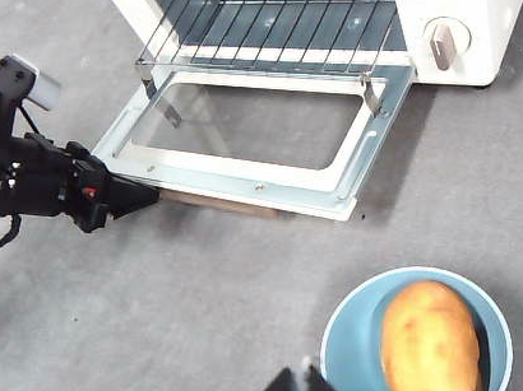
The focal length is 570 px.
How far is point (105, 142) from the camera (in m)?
0.58
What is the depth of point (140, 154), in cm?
56.2
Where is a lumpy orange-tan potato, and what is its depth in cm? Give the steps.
Location: (433, 352)
Edges: (380, 356), (479, 350)
Apparent size = √((479 - 380)² + (356 - 350)²) = 99 px
Physical size ≈ 6.3 cm
Distance = focal length · physical size / apparent size = 570 · 6.3 / 99 = 36.3 cm
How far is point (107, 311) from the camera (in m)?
0.54
